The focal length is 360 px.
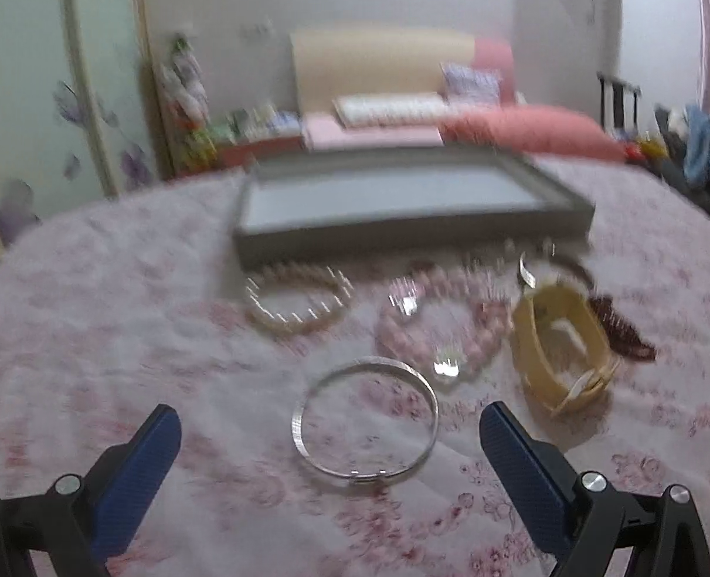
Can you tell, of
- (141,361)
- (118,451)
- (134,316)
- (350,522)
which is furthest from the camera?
(134,316)

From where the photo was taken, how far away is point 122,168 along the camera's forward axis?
1.401 meters

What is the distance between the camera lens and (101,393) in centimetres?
17.0

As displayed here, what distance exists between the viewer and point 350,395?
0.174 meters

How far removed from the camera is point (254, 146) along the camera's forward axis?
183.0 centimetres

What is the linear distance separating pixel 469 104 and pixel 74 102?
6.966 ft

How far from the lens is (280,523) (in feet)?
0.396

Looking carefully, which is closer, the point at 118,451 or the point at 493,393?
the point at 118,451

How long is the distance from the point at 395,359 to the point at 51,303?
0.303 metres

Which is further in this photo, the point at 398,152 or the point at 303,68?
the point at 303,68

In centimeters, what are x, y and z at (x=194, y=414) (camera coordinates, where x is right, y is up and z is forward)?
(-8.1, -6.4, 16.3)

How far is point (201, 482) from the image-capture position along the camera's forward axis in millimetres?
133

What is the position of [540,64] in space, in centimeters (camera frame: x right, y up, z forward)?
(142.8, 170.5, 207.5)

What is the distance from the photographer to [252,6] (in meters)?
1.613

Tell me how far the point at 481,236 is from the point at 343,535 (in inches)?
9.81

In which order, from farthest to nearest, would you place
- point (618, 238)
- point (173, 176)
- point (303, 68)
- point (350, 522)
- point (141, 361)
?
point (173, 176)
point (303, 68)
point (618, 238)
point (141, 361)
point (350, 522)

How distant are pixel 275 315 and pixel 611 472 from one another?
215 millimetres

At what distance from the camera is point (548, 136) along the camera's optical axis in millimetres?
1135

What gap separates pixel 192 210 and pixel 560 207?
376 millimetres

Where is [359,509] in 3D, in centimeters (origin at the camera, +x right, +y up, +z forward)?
(0.3, -8.9, 12.7)

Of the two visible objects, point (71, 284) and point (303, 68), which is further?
point (303, 68)

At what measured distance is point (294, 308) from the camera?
9.00 inches

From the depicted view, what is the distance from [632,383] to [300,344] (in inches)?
8.12
